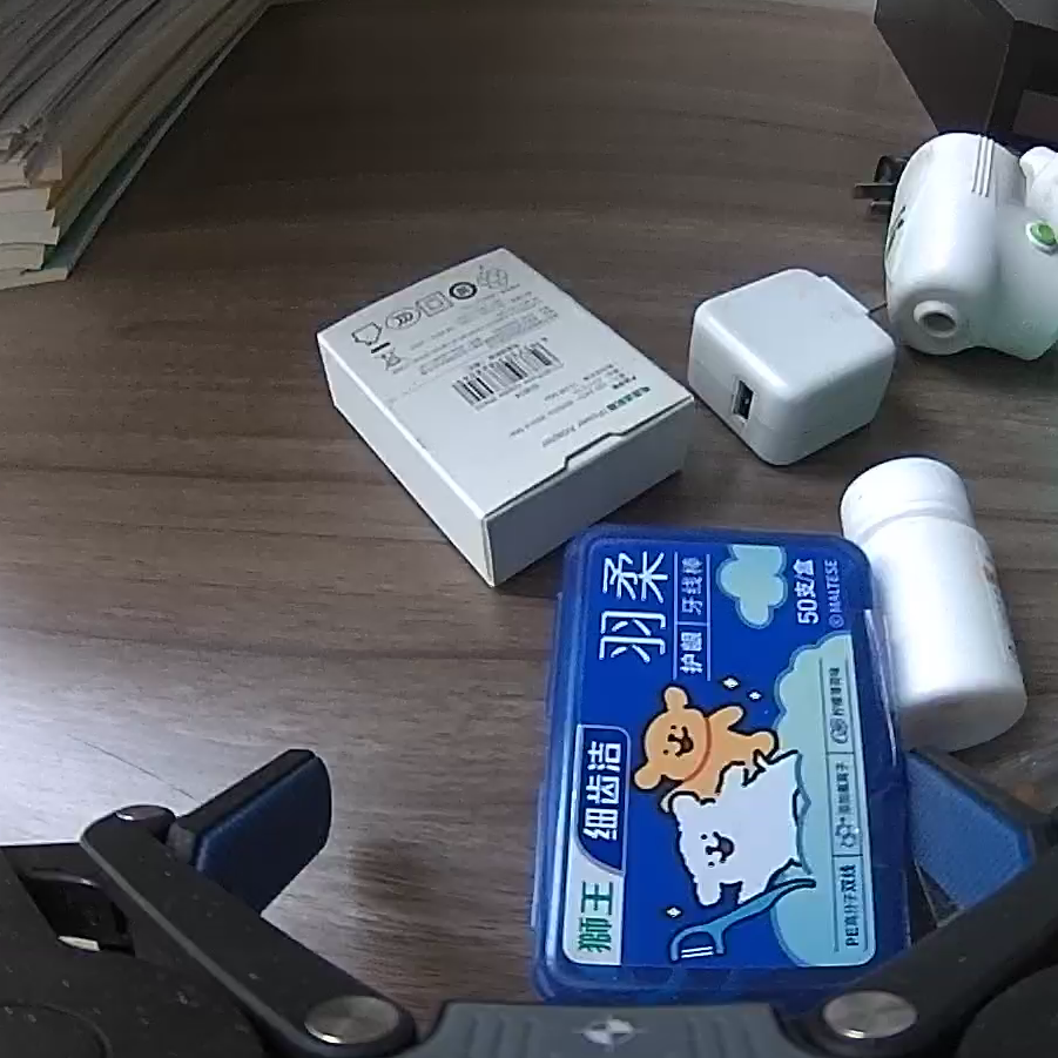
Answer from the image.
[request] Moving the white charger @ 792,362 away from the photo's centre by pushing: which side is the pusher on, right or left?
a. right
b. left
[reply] b
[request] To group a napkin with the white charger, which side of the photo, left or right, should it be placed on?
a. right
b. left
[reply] a
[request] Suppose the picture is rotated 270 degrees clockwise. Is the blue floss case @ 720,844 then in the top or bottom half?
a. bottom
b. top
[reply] b
